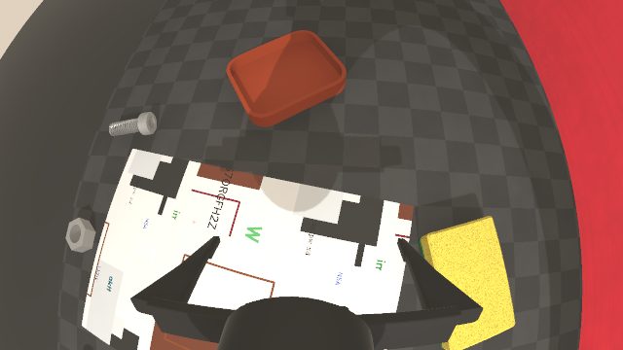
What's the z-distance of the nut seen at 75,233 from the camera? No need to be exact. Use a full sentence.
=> The nut seen at 75,233 has a depth from the camera of 0.23 m.
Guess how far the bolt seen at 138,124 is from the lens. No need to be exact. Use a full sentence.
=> The distance from the camera to the bolt seen at 138,124 comes out to 0.26 m.
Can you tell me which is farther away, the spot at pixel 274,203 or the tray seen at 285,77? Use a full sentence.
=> Checking the spot at pixel 274,203 against the tray seen at 285,77, the farther from the camera turns out to be the tray seen at 285,77.
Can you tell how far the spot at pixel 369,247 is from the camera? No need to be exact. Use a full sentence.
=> The photo places the spot at pixel 369,247 at a depth of 0.22 m.
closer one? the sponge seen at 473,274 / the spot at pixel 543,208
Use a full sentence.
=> Of the sponge seen at 473,274 and the spot at pixel 543,208, the lower depth value goes to the sponge seen at 473,274.
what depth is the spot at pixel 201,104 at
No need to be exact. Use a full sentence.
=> The spot at pixel 201,104 lies at roughly 0.29 m from the camera.
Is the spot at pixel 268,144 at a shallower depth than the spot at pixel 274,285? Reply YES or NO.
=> NO
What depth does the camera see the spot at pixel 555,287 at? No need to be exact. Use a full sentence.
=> The spot at pixel 555,287 sits 0.19 m from the camera.
